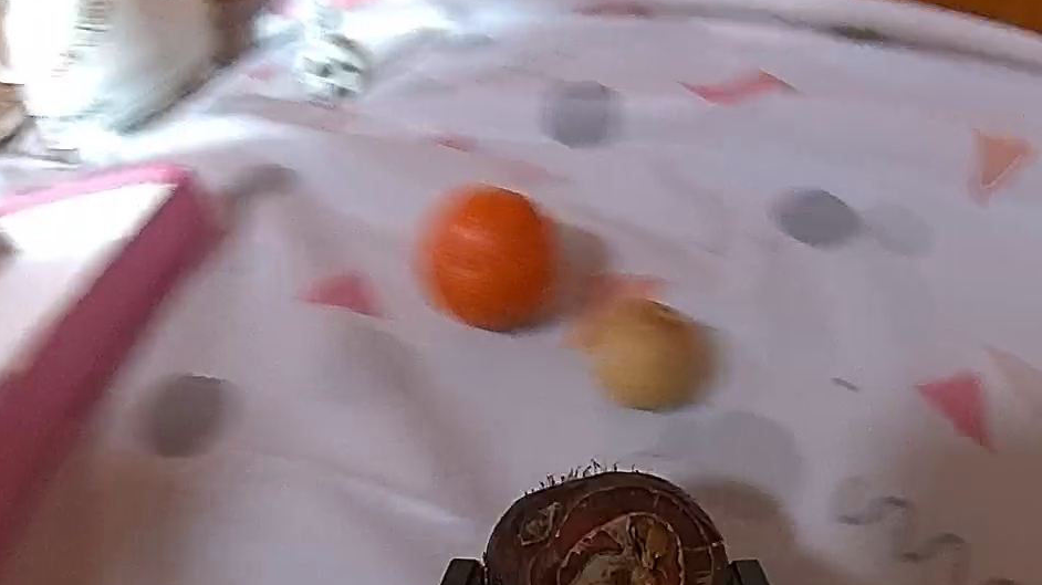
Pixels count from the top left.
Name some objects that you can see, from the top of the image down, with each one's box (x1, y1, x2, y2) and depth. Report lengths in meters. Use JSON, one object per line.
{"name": "small orange fruit", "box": [417, 186, 556, 331], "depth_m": 0.172}
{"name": "small tan round fruit", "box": [586, 297, 709, 410], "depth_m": 0.163}

